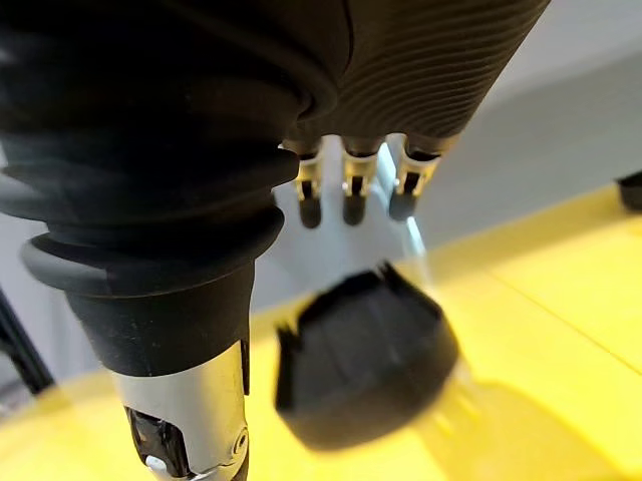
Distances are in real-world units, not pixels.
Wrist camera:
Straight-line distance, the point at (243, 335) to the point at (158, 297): 2.7cm.
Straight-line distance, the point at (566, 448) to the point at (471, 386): 4.8cm.
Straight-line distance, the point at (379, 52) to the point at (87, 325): 8.5cm.
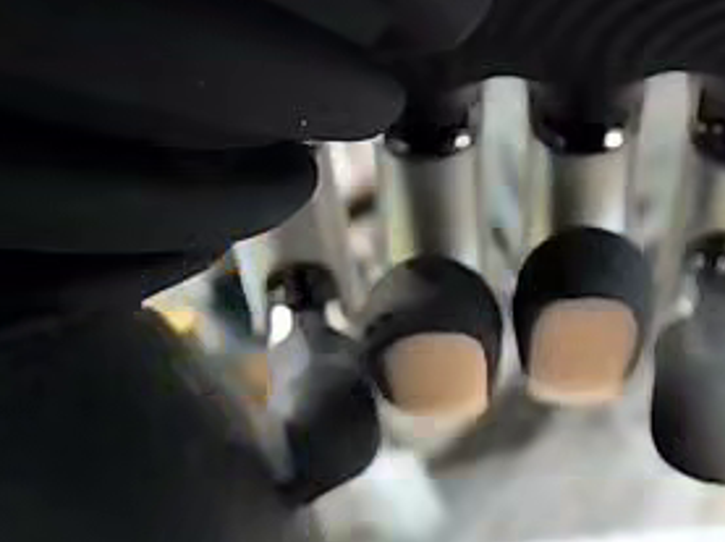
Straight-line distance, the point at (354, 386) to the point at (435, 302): 1.9cm.
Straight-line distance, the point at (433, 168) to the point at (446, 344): 2.7cm.
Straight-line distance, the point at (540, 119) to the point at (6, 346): 8.1cm.
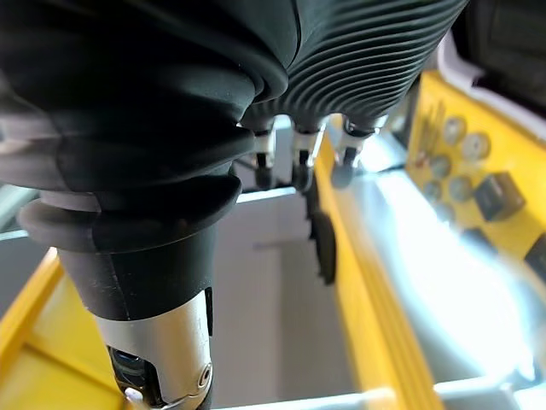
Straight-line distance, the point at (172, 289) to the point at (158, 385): 3.2cm.
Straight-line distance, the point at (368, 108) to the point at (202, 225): 9.0cm.
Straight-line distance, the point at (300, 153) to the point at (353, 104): 6.2cm.
